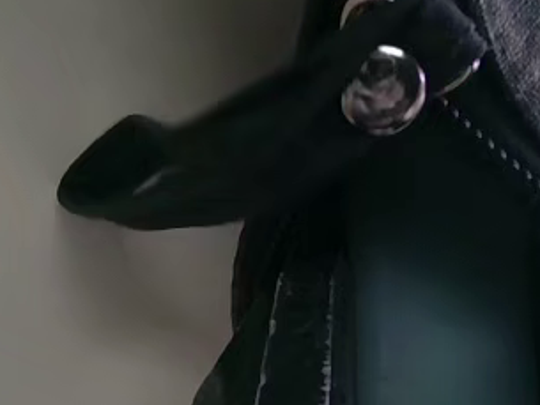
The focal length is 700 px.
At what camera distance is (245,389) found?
64 mm

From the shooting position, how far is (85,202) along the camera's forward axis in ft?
0.304

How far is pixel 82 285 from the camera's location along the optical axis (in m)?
0.095

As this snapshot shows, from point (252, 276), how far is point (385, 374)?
0.019 m

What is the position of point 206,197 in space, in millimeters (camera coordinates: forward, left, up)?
(75, 6, 1)

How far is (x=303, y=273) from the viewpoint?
0.255ft

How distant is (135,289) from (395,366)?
3.8 cm

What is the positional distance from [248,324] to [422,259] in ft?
0.074

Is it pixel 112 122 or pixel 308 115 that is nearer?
pixel 308 115

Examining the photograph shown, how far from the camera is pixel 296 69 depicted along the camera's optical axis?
65 mm

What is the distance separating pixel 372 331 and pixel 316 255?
0.036 feet

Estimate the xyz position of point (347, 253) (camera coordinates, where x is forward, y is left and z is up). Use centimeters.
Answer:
(8.3, -0.9, -0.6)

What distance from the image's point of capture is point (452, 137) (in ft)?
0.236

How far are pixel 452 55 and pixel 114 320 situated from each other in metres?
0.058

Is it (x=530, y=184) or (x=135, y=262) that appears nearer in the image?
(x=530, y=184)

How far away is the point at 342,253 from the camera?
0.082 metres

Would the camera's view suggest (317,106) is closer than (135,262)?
Yes

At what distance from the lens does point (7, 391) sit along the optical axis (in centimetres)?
8.9

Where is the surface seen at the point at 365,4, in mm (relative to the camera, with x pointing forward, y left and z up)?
(66, -9, 19)

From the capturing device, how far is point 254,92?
2.64 inches
